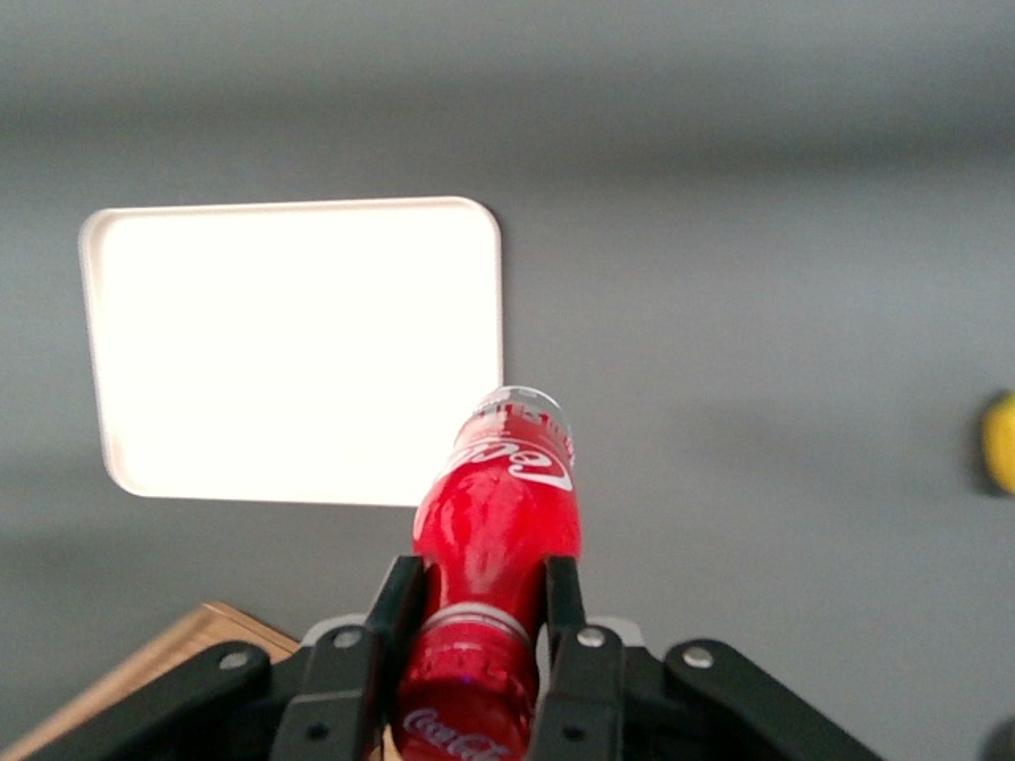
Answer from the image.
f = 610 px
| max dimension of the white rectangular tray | 38.3 centimetres |
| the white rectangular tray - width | 26.9 centimetres |
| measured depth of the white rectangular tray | 54.2 centimetres |
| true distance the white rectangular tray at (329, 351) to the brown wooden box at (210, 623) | 28.6 centimetres |
